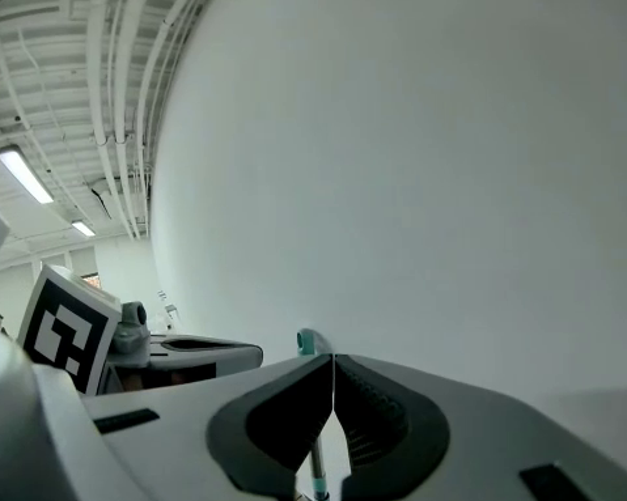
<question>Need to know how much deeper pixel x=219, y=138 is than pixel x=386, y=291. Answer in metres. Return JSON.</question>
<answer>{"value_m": 0.220}</answer>
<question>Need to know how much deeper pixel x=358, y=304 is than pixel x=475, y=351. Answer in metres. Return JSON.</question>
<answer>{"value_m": 0.078}</answer>
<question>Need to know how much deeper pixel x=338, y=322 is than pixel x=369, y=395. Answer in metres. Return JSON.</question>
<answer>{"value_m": 0.158}</answer>
